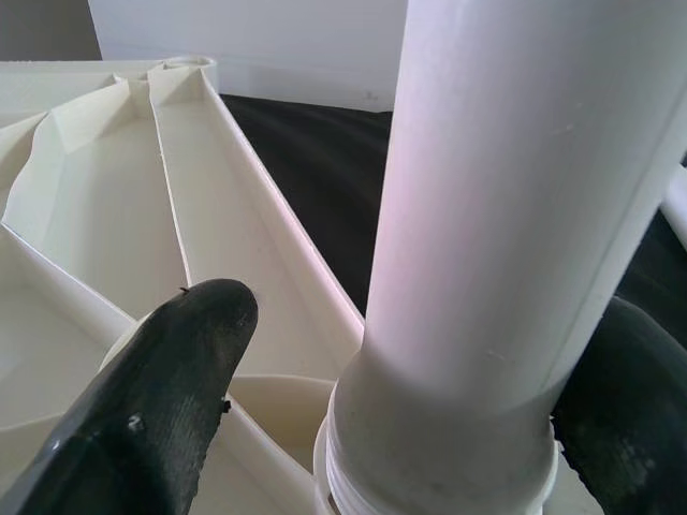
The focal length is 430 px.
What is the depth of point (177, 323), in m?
0.071
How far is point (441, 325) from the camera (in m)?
0.062
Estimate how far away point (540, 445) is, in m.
0.074
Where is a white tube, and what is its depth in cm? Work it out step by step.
Position in the image: (478, 258)
Edge pixels: (377, 230), (620, 278)
Size in the image = sqrt((620 - 377)^2 + (278 - 230)^2) = 248 px
Actual size: about 3.5 cm
Depth = focal length * actual size / size in the image = 430 * 3.5 / 248 = 6.1 cm
